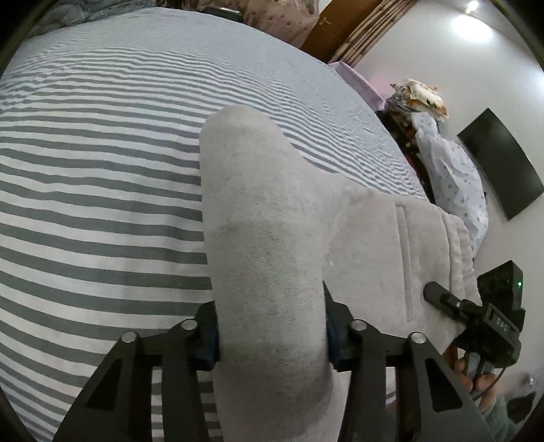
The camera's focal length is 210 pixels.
Input: How much farther into the scene does the spot at [360, 313] lie than the spot at [118, 205]? A rough figure will do.
Output: 4 cm
Input: How far into the scene is the spot at [312, 376], counting from the camera? A rough figure will do.
Output: 7 cm
Input: in the picture how much farther away the spot at [255, 64] is than the spot at [126, 235]
A rough figure will do.
Output: 26 cm
Input: Could you work out the distance between the spot at [163, 301] and the spot at [312, 376]? A rough figure will do.
Output: 9 cm
Input: The spot at [126, 235] to the spot at [255, 64], how far? A rough figure will do.
Output: 47 cm
Input: the camera and the spot at [163, 301] more than 4.9 cm apart? Reply YES or NO.
Output: YES
Input: Report the point-to-point distance between the spot at [118, 205] and the spot at [360, 313]. A rough figure will do.
Output: 20 cm
Input: Compute the depth of the spot at [163, 69] in camera coordinates. A rough figure will do.
Output: 21 cm
